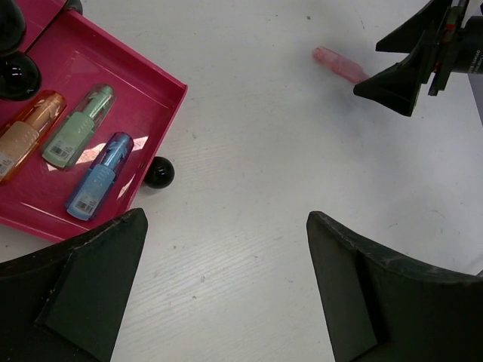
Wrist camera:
Question: The glossy knob @ (160, 176) less wide than 2in? Answer yes or no.
Answer: Yes.

Question: What's the grasp width for the blue highlighter @ (86, 200)?
Answer: 1in.

Question: Need to know how long the blue highlighter @ (86, 200) is before moving on.
Answer: 3in.

Question: In this picture, how far from the camera is the pink highlighter @ (327, 58)?
Answer: 16in.

Question: How much distance lies between the pink highlighter @ (327, 58) and the blue highlighter @ (86, 200), point to point?
Answer: 14in.

